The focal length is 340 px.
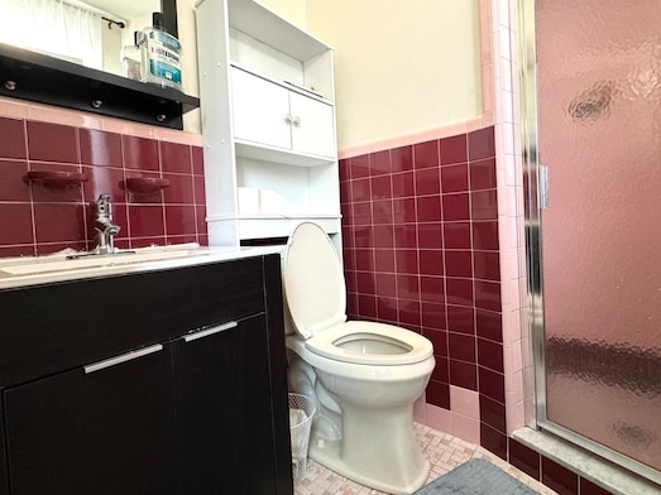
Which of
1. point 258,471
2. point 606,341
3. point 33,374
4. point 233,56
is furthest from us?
point 233,56

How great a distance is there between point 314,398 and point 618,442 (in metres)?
1.03

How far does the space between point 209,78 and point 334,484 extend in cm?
153

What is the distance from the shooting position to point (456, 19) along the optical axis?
1.23m

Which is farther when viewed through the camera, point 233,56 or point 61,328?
point 233,56

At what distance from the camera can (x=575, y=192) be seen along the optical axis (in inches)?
42.7

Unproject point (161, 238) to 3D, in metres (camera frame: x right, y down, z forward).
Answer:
(-0.60, -0.04, 1.23)

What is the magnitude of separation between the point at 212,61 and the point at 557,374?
1.70 m

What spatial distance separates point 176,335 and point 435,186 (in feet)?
3.48

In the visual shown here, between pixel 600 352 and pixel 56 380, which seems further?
pixel 600 352

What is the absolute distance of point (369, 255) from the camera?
63.8 inches

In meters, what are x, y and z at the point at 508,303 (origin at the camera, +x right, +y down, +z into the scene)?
(0.64, 0.20, 1.20)

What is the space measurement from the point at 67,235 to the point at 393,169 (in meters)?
1.19

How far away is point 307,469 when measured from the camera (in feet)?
4.22

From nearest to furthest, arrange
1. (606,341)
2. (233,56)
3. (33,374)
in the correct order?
(33,374), (606,341), (233,56)

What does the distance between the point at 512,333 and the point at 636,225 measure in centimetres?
51

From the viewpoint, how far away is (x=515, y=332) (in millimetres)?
1218

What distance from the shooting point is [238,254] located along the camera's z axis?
34.4 inches

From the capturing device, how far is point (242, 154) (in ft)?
4.68

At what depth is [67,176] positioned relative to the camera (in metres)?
0.96

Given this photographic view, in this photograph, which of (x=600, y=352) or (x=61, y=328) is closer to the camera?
(x=61, y=328)

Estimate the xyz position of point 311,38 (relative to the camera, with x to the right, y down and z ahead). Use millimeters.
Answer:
(-83, -961, 1513)

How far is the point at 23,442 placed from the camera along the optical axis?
57 centimetres
